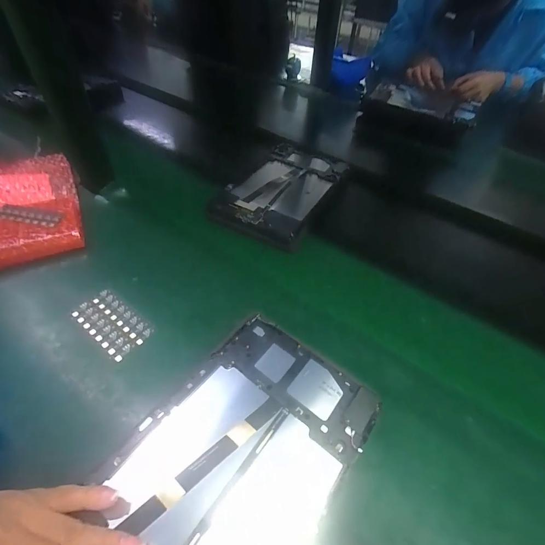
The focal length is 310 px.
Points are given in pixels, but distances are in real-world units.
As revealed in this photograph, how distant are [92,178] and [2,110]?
317mm

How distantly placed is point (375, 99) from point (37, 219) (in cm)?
77.4

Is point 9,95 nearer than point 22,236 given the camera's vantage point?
No

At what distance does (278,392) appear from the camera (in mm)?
278

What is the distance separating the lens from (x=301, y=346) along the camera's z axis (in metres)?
0.31

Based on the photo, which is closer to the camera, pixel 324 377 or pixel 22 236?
pixel 324 377

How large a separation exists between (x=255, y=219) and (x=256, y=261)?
6.1 cm

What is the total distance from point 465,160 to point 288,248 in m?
0.61

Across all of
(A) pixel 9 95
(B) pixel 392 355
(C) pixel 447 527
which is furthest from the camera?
(A) pixel 9 95

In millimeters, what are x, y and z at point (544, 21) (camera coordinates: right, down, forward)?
(701, -648, 799)

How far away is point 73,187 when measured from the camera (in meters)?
0.51

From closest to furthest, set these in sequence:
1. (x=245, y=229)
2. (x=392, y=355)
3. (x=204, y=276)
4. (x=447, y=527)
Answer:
(x=447, y=527)
(x=392, y=355)
(x=245, y=229)
(x=204, y=276)

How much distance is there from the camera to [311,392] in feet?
0.92

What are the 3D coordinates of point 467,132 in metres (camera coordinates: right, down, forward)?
(0.477, -0.343, 0.756)

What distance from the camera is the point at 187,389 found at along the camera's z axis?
275 millimetres

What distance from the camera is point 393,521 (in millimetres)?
241

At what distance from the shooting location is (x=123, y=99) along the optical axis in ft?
2.93

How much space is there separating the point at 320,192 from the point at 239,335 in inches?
12.25

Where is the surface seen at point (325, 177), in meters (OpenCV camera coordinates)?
(0.093, -0.167, 0.546)

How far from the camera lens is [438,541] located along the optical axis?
0.23 metres

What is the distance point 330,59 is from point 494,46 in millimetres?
450

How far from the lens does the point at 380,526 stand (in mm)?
238

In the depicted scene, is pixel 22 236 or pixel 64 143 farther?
pixel 64 143
